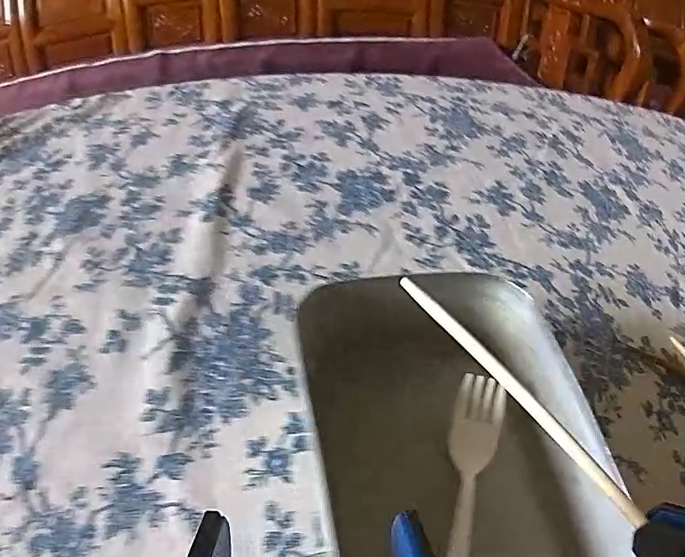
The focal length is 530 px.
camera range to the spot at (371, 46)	109.8 centimetres.
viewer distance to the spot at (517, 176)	46.7 centimetres.
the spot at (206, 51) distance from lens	106.7 centimetres.
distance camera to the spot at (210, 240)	36.7 centimetres.
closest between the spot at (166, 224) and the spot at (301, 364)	The spot at (301, 364).
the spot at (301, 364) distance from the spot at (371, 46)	104.4 centimetres.
